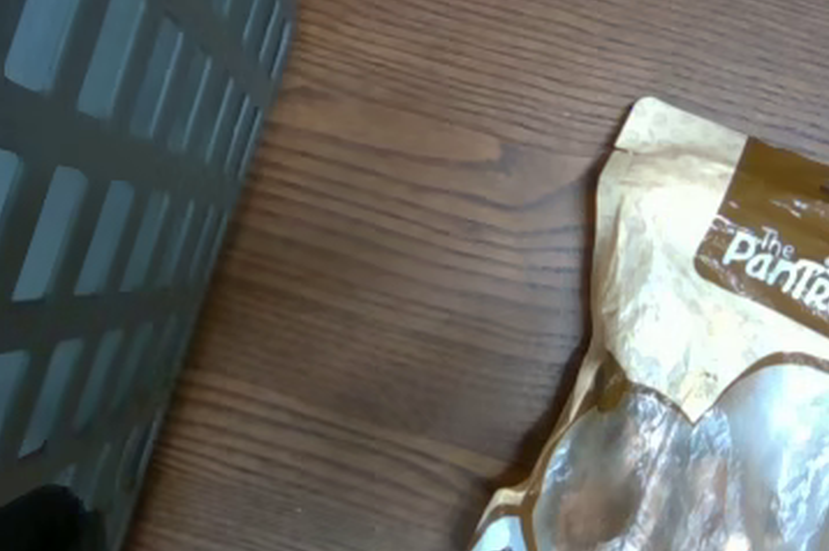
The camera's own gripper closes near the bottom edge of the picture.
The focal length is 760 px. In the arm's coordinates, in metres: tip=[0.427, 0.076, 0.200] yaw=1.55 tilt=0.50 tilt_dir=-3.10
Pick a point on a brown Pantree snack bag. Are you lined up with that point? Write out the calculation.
Brown Pantree snack bag: at (823, 302)
Where the gripper would land: (465, 374)
Error right in the picture ≈ 0.125 m
Error up in the picture ≈ 0.031 m
Picture right, in the arm's axes = (cos(yaw), sin(yaw)) = (cos(1.55), sin(1.55)) = (0.021, 1.000)
Picture up, in the arm's axes = (-sin(yaw), cos(yaw)) = (-1.000, 0.021)
Move = error right × picture right + error up × picture up = 0.125 × (0.021, 1.000) + 0.031 × (-1.000, 0.021) = (-0.028, 0.126) m
Target = tip + move = (0.427, 0.076) + (-0.028, 0.126) = (0.399, 0.202) m
Distance to move = √((-0.028)² + 0.126²) = 0.129 m
Lined up (within 0.02 m)? 0.129 ≥ 0.02, so no
